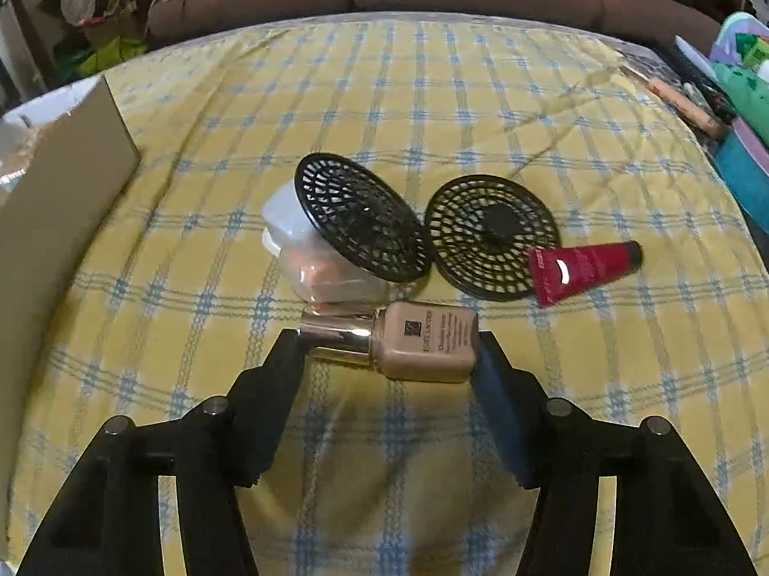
Question: What's the range from the camera to the beige foundation bottle, in cm?
Answer: 11cm

Question: Could a parallel gripper set to 5cm close around the beige foundation bottle? Answer yes or no.
Answer: yes

Question: Estimate depth: the yellow cloth seen at <386, 501>. Measure in cm.
Answer: 10cm

Question: If I'm looking through this camera, how far away is the red tube, in cm?
Answer: 14cm

